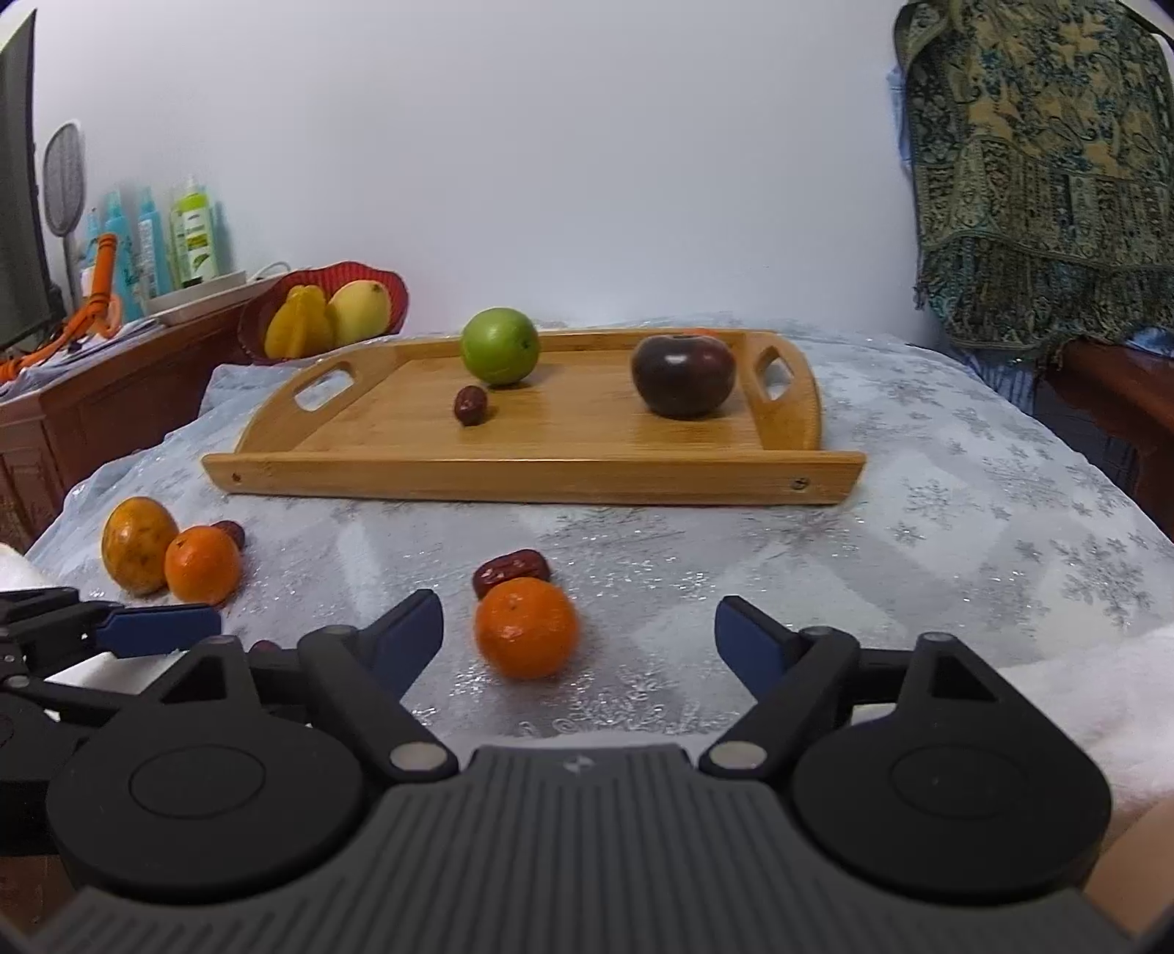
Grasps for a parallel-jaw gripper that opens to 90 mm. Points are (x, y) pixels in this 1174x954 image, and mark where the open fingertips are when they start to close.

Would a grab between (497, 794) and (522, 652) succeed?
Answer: No

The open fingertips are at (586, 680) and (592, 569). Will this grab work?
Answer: No

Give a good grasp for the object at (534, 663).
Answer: [[451, 659], [607, 625]]

